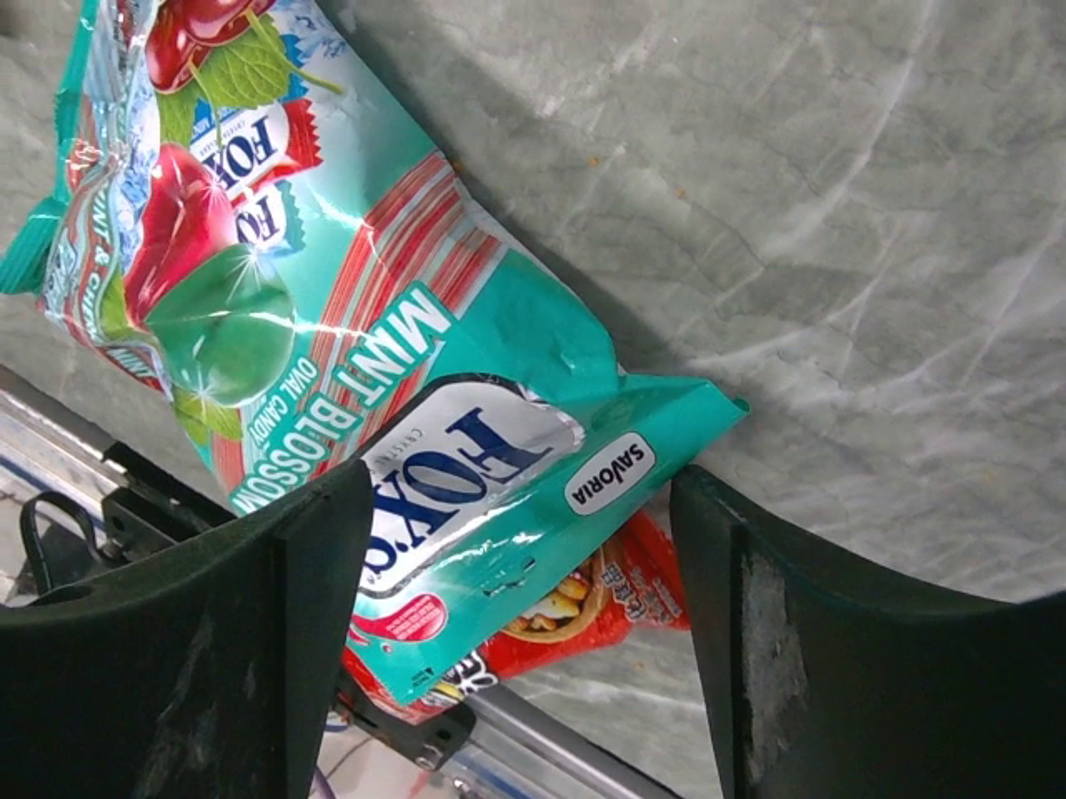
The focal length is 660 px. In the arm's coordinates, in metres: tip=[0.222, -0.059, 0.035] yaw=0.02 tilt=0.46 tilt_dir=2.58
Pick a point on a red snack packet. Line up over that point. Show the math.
Red snack packet: pixel (620, 605)
Going straight down, the gripper lands at: (531, 468)
Gap right in the image ≈ 0.024 m
Gap up in the image ≈ -0.037 m
Image right, in the arm's axes = (cos(yaw), sin(yaw)) = (cos(0.02), sin(0.02)) = (1.000, 0.020)
Image up, in the arm's axes = (-sin(yaw), cos(yaw)) = (-0.020, 1.000)
Move = gap right · image right + gap up · image up = 0.024 · (1.000, 0.020) + (-0.037) · (-0.020, 1.000) = (0.025, -0.037) m
Goal = tip + move = (0.222, -0.059) + (0.025, -0.037) = (0.247, -0.096) m
Distance to move = √(0.025² + (-0.037)²) = 0.045 m
Lined up to begin with (within 0.02 m)? 0.045 ≥ 0.02, so no
